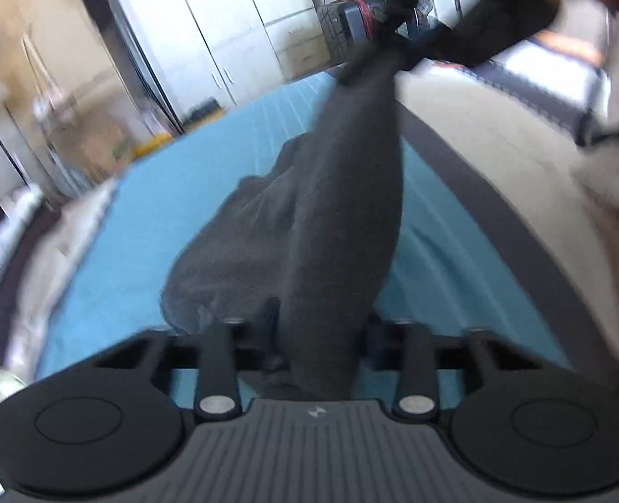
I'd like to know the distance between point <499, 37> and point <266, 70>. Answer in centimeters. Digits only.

190.9

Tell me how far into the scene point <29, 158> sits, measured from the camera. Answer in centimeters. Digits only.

144.8

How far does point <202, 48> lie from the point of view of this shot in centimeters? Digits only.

155.8

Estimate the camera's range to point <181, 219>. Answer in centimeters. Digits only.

42.0

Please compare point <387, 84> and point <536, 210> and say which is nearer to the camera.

point <387, 84>

